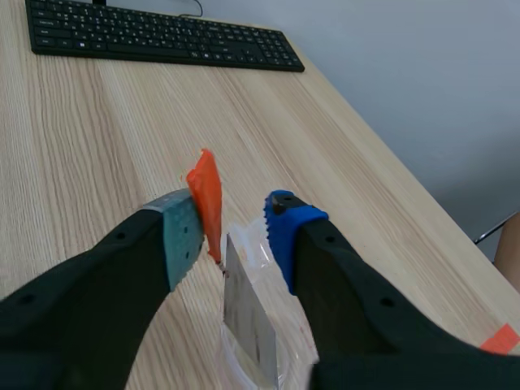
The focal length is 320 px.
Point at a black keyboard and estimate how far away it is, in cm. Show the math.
Pixel: (162, 36)
Edge pixels: (27, 25), (289, 43)
Size in pixels = sqrt((289 - 27)^2 + (43 - 25)^2) = 263 px
Physical size: about 40.6 cm
Depth = focal length * physical size / size in pixels = 320 * 40.6 / 263 = 49.4 cm
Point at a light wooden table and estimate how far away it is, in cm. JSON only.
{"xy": [97, 138], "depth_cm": 33.1}
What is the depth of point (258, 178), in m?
0.38
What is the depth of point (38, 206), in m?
0.27
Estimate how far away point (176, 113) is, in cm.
39.7
